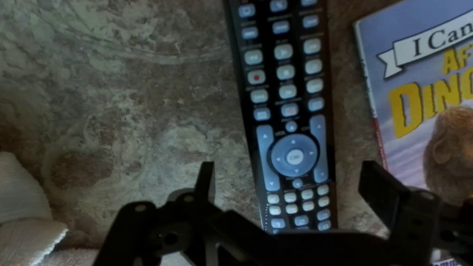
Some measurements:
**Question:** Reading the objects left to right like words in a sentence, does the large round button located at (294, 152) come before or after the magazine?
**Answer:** Before

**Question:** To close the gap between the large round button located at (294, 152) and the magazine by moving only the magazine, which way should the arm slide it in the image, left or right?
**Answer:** Left

